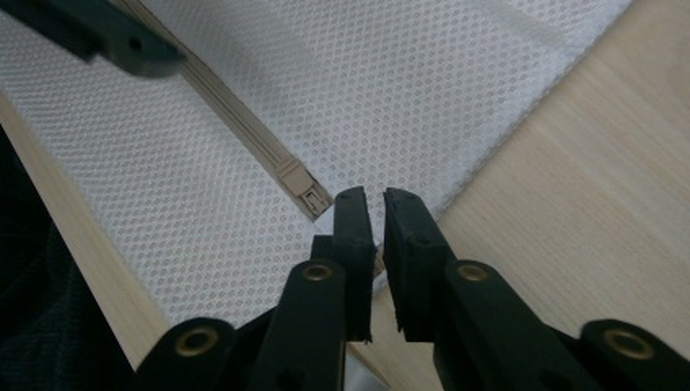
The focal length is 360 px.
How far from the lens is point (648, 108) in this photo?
0.14m

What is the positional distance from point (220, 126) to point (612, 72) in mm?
169

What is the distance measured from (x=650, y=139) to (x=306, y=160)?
0.14m

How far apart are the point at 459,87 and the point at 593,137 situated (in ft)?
0.18

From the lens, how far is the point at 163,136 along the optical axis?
16.7cm

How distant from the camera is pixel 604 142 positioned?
0.14 meters

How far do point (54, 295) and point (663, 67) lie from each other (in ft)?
1.02

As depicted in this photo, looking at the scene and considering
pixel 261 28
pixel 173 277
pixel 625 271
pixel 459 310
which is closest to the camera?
pixel 459 310

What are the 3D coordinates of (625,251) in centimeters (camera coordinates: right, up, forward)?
(10.2, -2.1, 12.8)

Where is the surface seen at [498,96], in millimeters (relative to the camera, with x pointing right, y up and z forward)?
(64, 40, 145)

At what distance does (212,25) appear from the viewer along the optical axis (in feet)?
0.58

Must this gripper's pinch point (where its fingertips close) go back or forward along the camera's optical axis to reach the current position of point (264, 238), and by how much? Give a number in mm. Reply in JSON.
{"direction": "forward", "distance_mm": 36}

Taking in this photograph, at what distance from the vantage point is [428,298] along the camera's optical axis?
6.9cm

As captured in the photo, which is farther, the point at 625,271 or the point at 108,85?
the point at 108,85

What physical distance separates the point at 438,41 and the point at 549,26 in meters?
0.04

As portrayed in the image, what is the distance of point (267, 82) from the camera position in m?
0.16

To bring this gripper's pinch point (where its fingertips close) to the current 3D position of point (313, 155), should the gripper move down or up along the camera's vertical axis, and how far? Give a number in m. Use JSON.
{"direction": "up", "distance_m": 0.023}

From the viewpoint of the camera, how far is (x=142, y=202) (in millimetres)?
161

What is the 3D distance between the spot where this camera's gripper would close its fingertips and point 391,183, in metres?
0.04

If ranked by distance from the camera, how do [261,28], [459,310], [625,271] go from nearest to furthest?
[459,310], [625,271], [261,28]

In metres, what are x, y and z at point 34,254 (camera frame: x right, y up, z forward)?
(-0.180, -0.035, 0.204)

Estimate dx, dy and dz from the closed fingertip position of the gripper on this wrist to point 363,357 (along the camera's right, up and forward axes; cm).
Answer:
(-0.2, -5.5, 2.0)

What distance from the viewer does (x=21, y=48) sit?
0.20 metres

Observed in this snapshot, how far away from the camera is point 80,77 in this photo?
0.18m

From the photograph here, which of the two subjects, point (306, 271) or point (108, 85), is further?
point (108, 85)

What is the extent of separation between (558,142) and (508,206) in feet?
0.11

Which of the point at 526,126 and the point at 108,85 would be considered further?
the point at 108,85
